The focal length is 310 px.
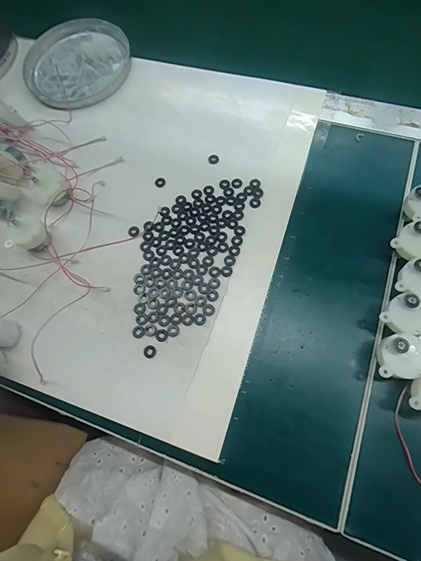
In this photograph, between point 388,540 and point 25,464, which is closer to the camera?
point 388,540

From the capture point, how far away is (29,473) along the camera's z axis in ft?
1.176

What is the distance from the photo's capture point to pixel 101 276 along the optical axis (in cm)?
29.5

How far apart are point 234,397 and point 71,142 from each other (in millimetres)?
309

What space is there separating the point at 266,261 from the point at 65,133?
26.0cm

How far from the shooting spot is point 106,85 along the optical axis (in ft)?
1.204

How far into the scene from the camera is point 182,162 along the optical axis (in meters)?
0.327

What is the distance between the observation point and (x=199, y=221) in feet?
1.004

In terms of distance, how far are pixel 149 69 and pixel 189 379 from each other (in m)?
0.353

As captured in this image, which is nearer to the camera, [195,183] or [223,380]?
[223,380]

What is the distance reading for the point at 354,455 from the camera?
0.763ft

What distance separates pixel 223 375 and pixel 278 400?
0.155ft

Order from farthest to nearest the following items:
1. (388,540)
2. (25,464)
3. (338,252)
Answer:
(25,464)
(338,252)
(388,540)

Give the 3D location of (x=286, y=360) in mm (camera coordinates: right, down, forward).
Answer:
(63, 66, 260)

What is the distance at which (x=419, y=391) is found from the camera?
8.66 inches

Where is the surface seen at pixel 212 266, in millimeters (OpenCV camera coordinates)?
(2, -13, 289)

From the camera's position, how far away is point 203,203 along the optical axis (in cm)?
31.0

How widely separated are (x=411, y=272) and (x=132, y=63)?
0.379 metres

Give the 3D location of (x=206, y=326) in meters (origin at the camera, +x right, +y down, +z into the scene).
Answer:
(-0.004, 0.040, 0.271)

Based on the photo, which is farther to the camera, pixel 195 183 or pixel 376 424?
pixel 195 183

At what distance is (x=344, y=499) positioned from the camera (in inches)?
8.84

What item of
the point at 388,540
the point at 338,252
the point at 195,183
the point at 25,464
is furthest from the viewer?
the point at 25,464

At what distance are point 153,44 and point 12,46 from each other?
1.707 feet
